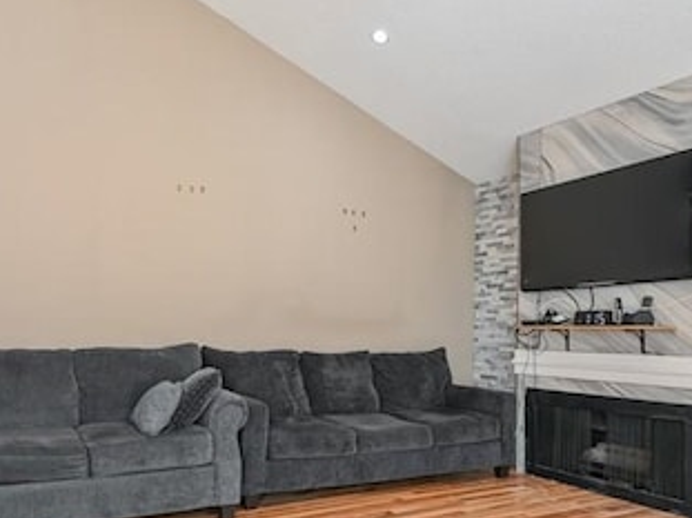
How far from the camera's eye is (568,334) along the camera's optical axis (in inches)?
175

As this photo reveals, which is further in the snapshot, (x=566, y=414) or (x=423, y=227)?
(x=423, y=227)

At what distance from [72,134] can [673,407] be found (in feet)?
13.3

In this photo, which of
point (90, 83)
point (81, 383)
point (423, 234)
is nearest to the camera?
point (81, 383)

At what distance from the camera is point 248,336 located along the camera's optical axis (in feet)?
14.0

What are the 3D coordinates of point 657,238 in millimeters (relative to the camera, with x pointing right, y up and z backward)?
(1844, 87, -3830)

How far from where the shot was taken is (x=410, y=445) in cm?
371

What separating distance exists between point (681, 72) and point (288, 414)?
123 inches

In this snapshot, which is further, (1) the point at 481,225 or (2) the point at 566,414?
(1) the point at 481,225

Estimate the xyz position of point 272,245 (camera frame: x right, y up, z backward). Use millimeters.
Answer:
(-575, 79, -4448)

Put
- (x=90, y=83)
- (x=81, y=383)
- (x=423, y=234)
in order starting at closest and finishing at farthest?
(x=81, y=383) → (x=90, y=83) → (x=423, y=234)

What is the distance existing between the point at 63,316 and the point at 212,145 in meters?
1.59

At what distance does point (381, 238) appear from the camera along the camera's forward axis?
498 centimetres

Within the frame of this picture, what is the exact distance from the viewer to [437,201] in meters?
5.30

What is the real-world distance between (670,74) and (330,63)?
2.17 metres

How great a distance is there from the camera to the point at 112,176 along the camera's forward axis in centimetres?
386

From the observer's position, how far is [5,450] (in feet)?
8.11

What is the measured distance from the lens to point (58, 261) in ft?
11.9

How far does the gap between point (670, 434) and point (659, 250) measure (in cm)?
110

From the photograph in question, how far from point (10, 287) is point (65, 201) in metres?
0.65

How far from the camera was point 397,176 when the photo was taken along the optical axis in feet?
16.8

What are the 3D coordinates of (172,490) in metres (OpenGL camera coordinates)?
(-0.90, -1.19, -2.83)

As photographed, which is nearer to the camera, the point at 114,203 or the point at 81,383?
the point at 81,383
